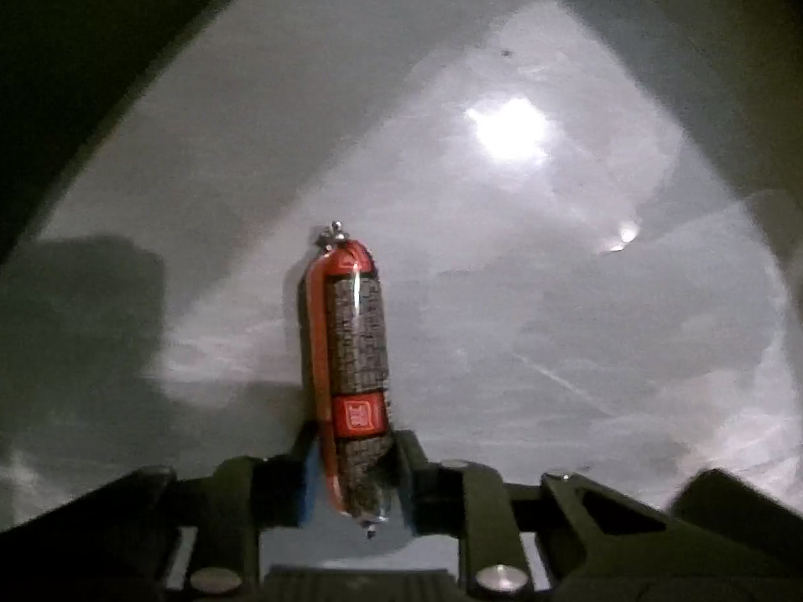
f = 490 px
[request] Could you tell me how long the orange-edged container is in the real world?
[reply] About 8.0 cm.
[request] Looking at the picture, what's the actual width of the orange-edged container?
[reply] About 1.9 cm.
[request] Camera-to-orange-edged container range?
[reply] About 11.7 cm.
